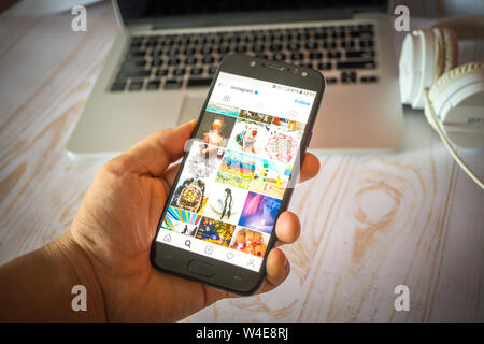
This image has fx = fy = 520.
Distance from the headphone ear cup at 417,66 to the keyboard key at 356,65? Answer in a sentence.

It's about 66 mm.

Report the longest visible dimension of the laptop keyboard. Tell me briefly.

Estimated 251 mm.

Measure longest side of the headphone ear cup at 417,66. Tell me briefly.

65 mm or so.

